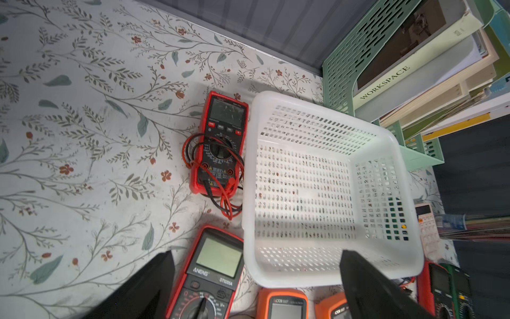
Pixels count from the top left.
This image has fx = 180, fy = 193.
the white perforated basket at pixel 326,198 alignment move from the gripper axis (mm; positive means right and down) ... [163, 170]
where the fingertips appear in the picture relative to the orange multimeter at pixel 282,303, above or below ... above
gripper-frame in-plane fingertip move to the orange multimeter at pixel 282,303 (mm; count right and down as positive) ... [43, 225]
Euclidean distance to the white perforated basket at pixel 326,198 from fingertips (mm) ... 352
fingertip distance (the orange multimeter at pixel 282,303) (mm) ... 246
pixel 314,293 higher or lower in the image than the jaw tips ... lower
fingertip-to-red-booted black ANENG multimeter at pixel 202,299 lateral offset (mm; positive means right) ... -71
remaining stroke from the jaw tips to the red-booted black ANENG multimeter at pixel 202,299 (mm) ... 75
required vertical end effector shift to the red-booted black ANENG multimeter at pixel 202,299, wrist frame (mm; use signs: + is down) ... 183
